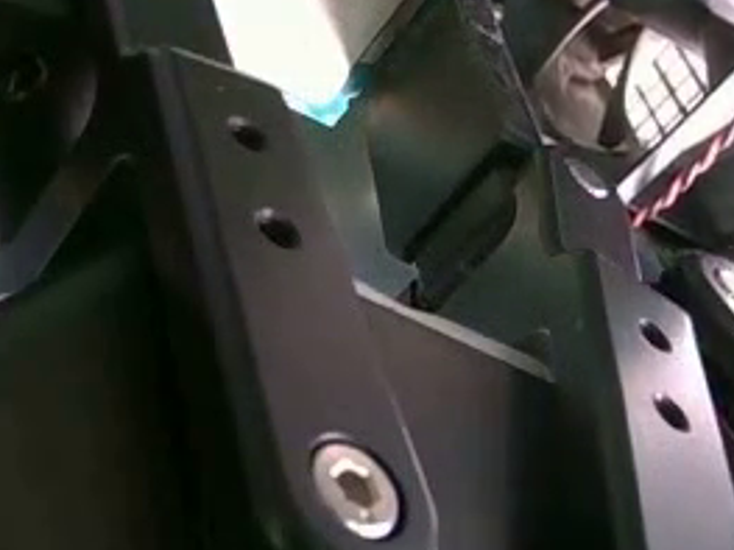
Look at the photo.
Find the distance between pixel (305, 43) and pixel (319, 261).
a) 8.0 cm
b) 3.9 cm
a)

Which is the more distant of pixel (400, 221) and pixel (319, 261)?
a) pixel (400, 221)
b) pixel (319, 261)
a)

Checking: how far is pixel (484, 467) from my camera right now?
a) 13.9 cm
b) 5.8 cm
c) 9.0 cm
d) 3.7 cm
c)

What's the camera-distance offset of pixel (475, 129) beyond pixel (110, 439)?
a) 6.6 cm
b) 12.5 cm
a)

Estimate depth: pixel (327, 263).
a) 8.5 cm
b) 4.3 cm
a)

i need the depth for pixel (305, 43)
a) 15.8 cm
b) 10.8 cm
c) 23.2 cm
a)

